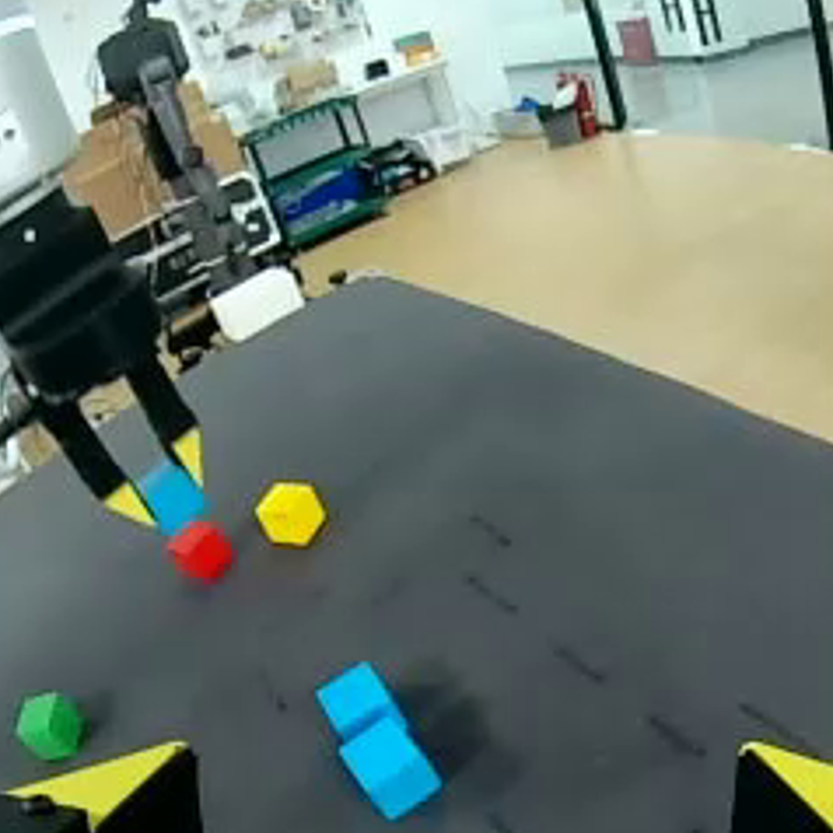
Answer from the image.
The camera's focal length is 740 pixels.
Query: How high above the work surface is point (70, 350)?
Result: 0.223 meters.
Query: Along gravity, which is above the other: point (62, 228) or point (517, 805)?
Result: Point (62, 228).
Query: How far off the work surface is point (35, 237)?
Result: 0.269 meters.
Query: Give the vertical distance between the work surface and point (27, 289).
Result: 0.250 meters.
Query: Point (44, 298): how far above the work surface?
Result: 0.242 meters.
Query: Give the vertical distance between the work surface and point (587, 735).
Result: 0.000 meters.
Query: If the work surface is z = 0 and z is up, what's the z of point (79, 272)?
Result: 0.243 meters.
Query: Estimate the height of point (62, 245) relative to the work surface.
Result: 0.259 meters.
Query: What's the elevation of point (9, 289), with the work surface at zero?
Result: 0.254 meters.
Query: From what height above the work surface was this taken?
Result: 0.290 meters.
